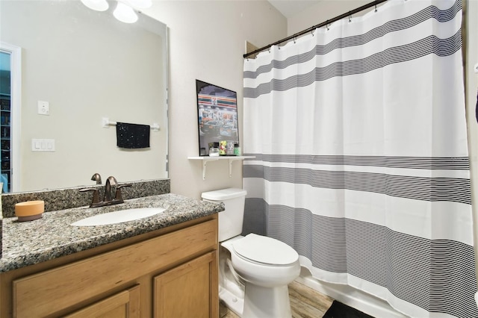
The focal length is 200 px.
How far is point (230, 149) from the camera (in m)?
1.751
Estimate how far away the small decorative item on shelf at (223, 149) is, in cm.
169.7
